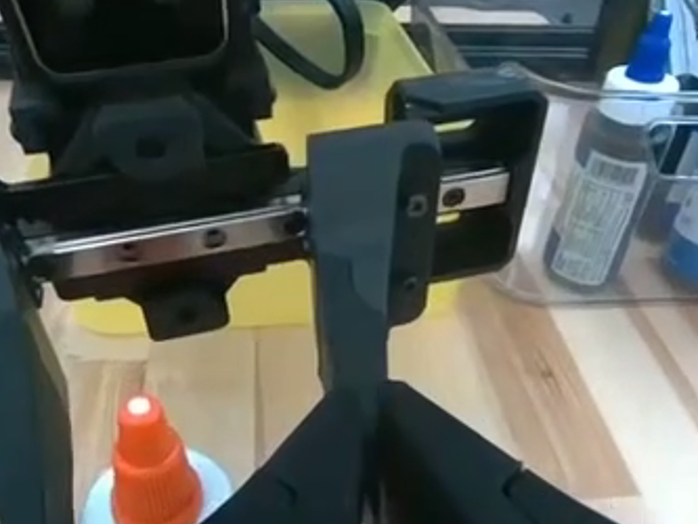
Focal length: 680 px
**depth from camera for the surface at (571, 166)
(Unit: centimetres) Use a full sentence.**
Relative to the camera, the surface at (571, 166) sits at a depth of 29.6 cm.

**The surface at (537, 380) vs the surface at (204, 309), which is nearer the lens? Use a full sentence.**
Between the surface at (537, 380) and the surface at (204, 309), the one closer to the camera is the surface at (204, 309).

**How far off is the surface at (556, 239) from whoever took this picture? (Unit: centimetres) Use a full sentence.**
By my estimate, the surface at (556, 239) is 31.6 cm from the camera.

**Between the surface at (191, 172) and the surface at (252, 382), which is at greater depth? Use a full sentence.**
In this photo, of the surface at (191, 172) and the surface at (252, 382), the more distant one is the surface at (252, 382).

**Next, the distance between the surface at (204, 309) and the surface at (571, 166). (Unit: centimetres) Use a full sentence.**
The direct distance between the surface at (204, 309) and the surface at (571, 166) works out to 19.0 cm.

